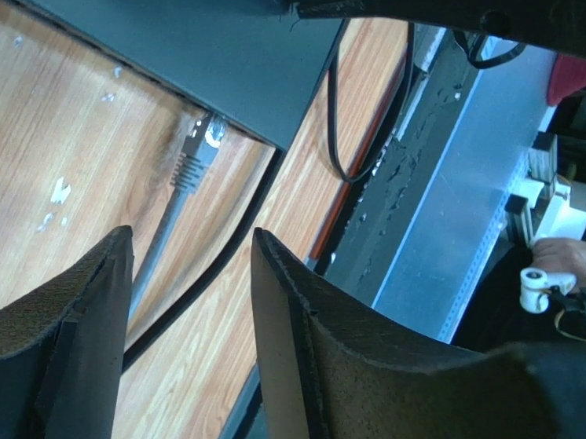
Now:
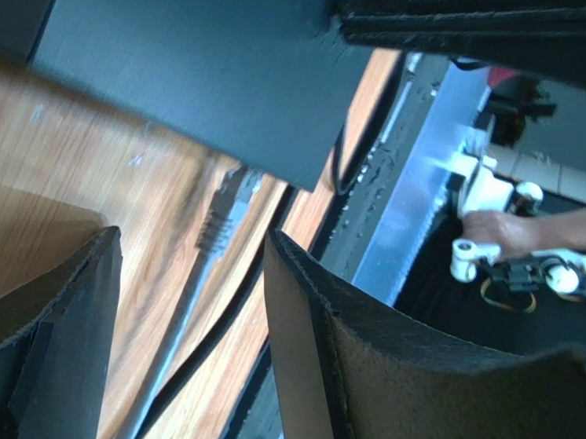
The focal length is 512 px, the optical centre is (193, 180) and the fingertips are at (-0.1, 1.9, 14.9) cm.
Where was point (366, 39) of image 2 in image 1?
[312, 12]
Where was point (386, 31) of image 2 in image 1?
[324, 3]
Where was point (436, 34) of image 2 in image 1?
[355, 0]
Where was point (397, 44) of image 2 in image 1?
[332, 13]
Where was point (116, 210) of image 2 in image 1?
[92, 139]
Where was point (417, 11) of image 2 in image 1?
out of view
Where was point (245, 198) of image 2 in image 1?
[211, 140]
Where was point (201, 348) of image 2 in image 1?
[187, 296]
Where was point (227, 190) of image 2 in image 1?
[197, 134]
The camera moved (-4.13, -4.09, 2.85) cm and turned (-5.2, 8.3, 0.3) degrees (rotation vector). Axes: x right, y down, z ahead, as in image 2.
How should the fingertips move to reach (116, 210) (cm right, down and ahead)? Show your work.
Same point in image 1: (92, 139)
Lens distortion: small
Corrected for the turn = (92, 139) rotated by (5.2, -8.3, -0.3) degrees = (10, 90)
Disparity in y = 90 - 210 = -120 px
Pixels from centre = 90 - 180 = -90 px
Depth = (focal length * move down - pixels from centre * move ahead) / disparity = (512 * (-4.09) - (-90) * 2.85) / (-120) = (-2094.08 - (-256.5)) / (-120) = -1837.58 / (-120) = 15.3 cm
Right of the camera = (x - centre x) * depth / focal length = (116 - 193) * 15.3 / 512 = -2.3 cm
Down from the camera = (y - centre y) * depth / focal length = (210 - 180) * 15.3 / 512 = 0.9 cm
From the fingertips = (right, down, depth) - fingertips = (-2.3, 0.9, 15.3) - (-0.1, 1.9, 14.9) = (-2.2, -1.0, 0.4) cm
Would the fingertips close on that exact spot? maybe
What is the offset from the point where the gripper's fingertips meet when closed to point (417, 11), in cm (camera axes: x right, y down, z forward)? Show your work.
Same point in image 1: out of view, so can't triangulate
Depth: about 14.2 cm
Right of the camera = (x - centre x) * depth / focal length = (417 - 193) * 14.2 / 512 = 6.2 cm
Down from the camera = (y - centre y) * depth / focal length = (11 - 180) * 14.2 / 512 = -4.7 cm
From the fingertips = (right, down, depth) - fingertips = (6.2, -4.7, 14.2) - (-0.1, 1.9, 14.9) = (6.3, -6.6, -0.7) cm
Would the fingertips close on that exact spot? no
